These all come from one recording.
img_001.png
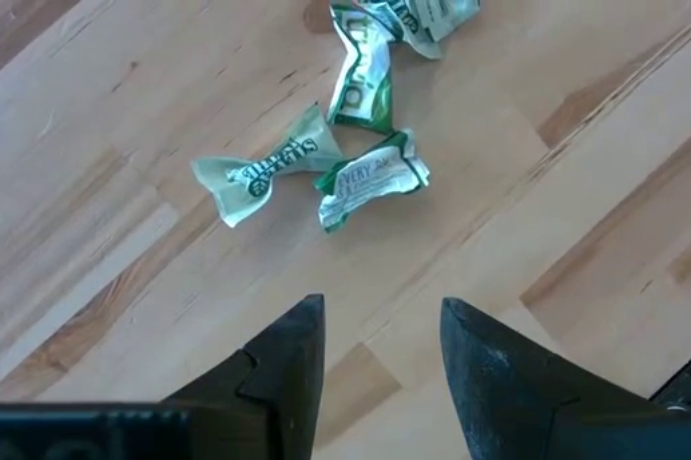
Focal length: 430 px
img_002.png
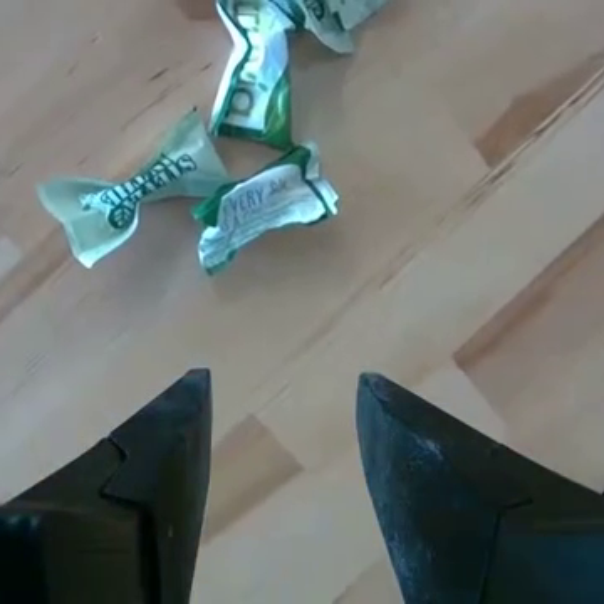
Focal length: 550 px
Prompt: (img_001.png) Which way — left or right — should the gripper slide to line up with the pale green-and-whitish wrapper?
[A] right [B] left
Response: [B]

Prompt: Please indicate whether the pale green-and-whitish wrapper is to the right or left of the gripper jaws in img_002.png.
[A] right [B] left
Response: [B]

